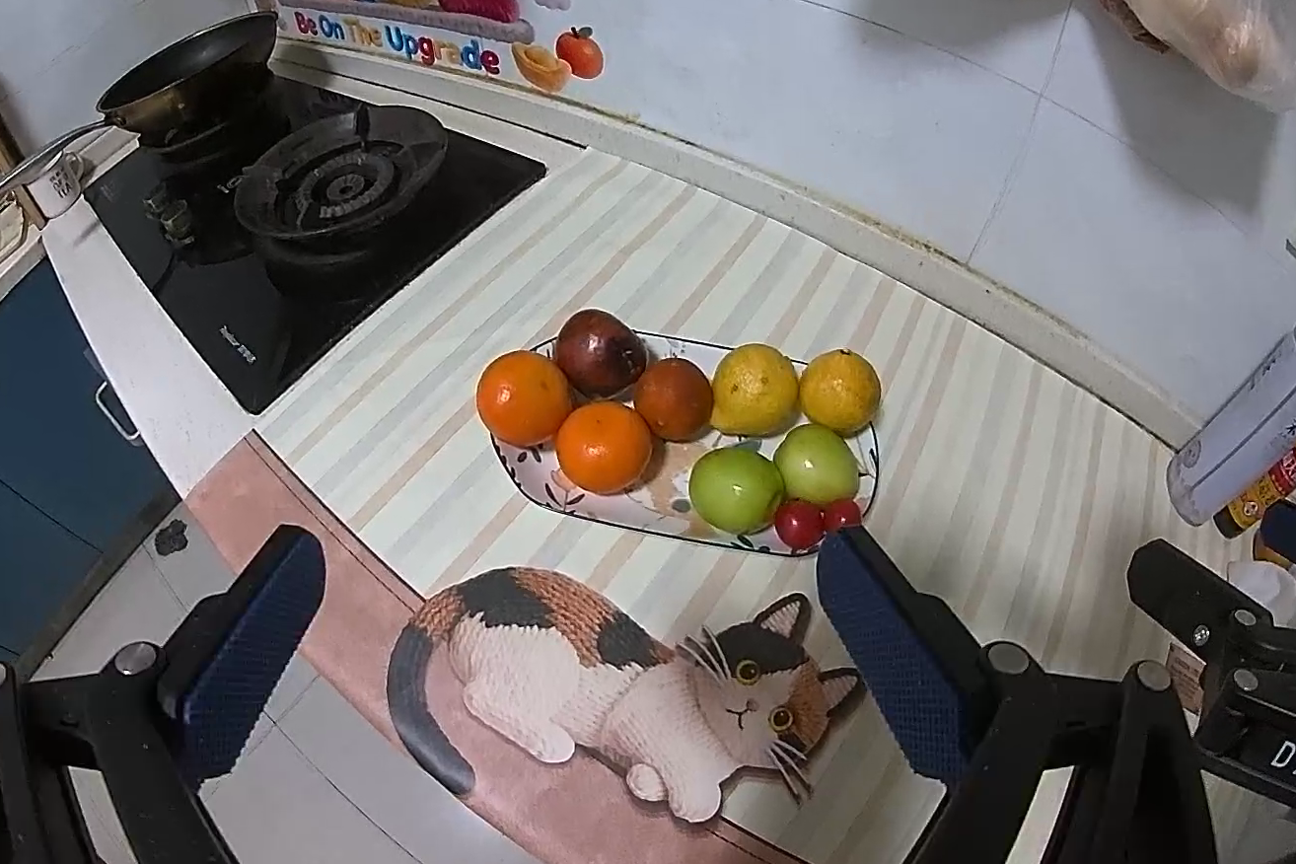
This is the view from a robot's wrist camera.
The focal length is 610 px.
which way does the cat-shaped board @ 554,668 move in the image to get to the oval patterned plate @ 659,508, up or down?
Up
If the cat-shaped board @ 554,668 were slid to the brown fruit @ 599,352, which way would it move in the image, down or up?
Up
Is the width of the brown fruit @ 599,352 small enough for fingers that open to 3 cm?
No
